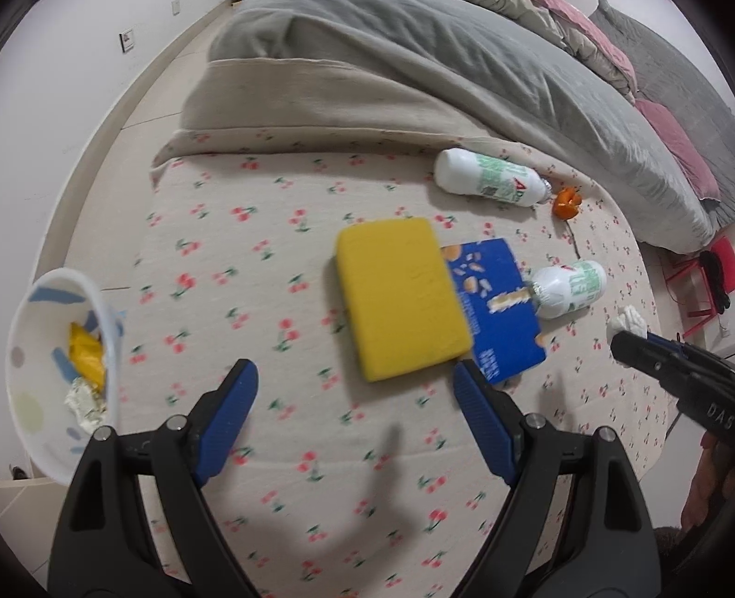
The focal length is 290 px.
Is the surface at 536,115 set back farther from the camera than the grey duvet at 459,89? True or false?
true
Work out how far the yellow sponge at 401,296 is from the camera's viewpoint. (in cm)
It's about 14.8cm away.
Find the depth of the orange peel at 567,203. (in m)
Roughly 0.228m.
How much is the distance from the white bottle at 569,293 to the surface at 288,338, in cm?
I'd say 19.4cm.
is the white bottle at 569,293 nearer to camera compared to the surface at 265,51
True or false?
false
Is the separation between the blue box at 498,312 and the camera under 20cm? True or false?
true
